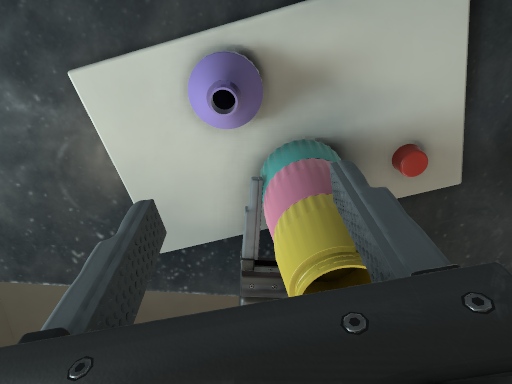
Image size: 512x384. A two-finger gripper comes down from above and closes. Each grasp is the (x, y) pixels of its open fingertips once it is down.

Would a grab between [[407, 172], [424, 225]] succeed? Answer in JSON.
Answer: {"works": false, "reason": "finger_hits_object"}

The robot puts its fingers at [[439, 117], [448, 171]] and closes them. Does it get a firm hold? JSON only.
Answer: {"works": false, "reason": "misses"}

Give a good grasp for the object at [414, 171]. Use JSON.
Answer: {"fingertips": [[388, 177], [428, 139]]}

